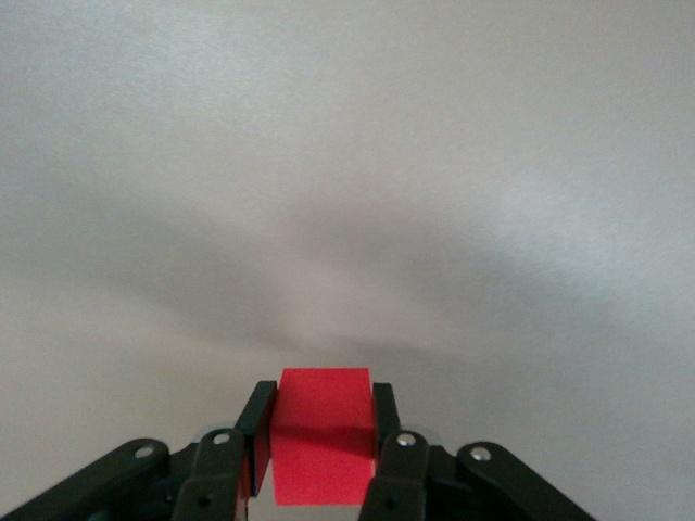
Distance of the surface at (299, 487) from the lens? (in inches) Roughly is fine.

~5 inches

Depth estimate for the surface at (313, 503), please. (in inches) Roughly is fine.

~5 inches

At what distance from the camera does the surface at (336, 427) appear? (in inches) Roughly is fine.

~5 inches

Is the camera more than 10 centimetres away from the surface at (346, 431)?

yes

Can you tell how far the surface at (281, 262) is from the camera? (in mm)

~227 millimetres

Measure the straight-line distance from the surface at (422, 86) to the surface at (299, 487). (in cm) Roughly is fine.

~18 centimetres

